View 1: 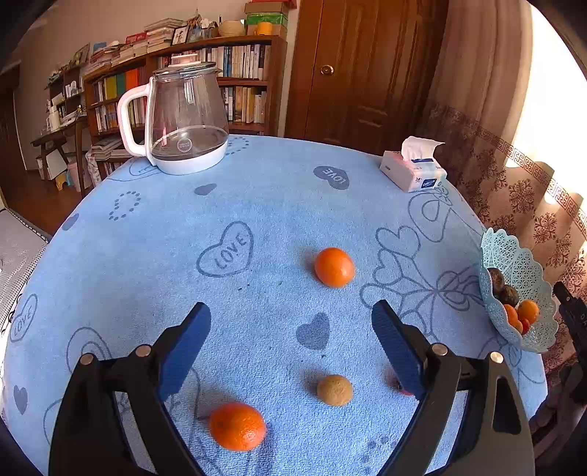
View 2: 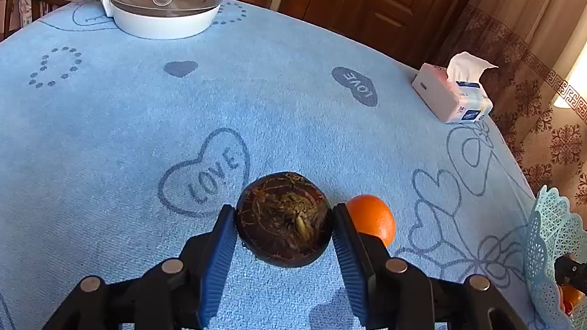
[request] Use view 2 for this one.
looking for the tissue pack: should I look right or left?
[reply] right
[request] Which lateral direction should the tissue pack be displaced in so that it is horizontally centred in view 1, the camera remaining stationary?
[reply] left
